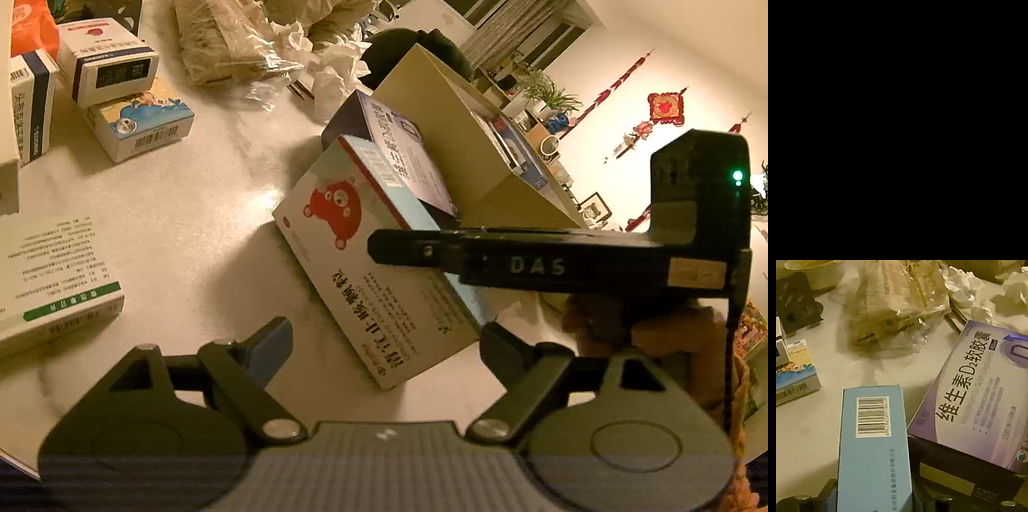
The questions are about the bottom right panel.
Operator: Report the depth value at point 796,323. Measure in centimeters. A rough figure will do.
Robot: 39
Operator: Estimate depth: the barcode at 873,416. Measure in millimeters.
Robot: 138
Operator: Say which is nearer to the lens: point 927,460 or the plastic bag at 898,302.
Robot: point 927,460
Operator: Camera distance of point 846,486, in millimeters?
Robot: 111
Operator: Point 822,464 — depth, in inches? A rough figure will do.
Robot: 10
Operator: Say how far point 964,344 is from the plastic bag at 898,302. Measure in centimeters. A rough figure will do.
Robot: 14
